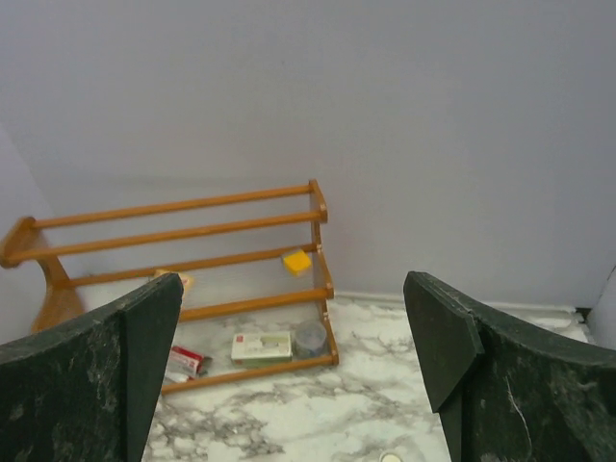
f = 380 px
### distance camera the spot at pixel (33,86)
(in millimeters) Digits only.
670

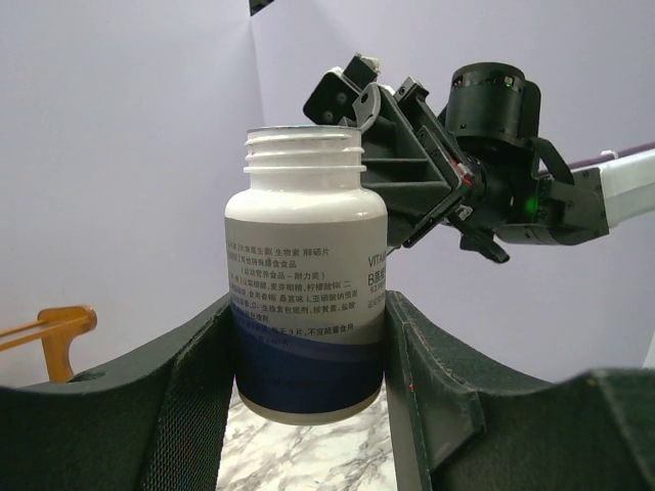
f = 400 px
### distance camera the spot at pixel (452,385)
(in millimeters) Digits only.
66

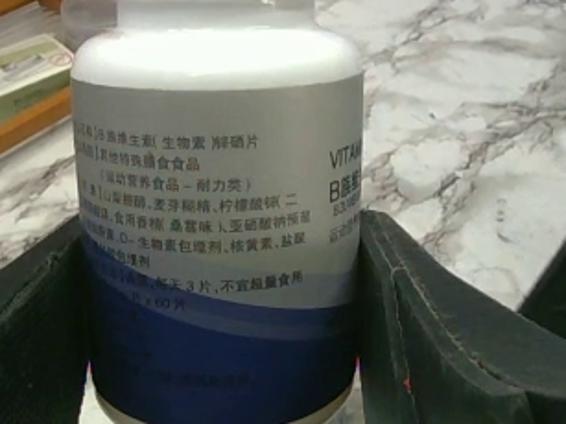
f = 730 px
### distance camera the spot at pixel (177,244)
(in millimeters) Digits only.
109

